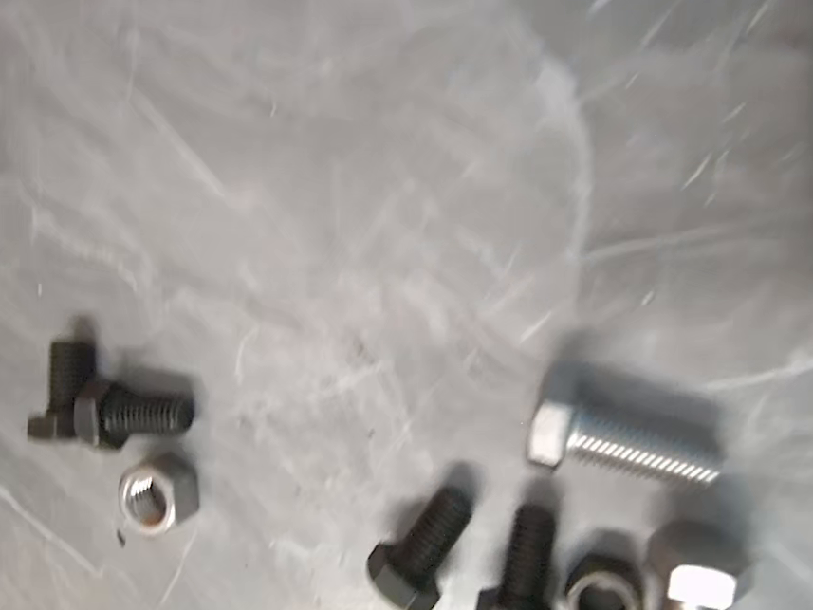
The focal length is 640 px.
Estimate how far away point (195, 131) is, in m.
0.21
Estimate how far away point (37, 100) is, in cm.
22.9
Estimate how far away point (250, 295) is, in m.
0.21
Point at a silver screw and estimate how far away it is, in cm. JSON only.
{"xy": [698, 562], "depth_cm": 15.9}
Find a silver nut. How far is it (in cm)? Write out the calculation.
Pixel: (161, 498)
Opposite edges: (121, 513), (196, 476)
Size in pixels = sqrt((196 - 121)^2 + (513 - 476)^2) = 84 px
Real size: about 2.8 cm
Distance = focal length * real size / size in pixels = 640 * 2.8 / 84 = 21.3 cm
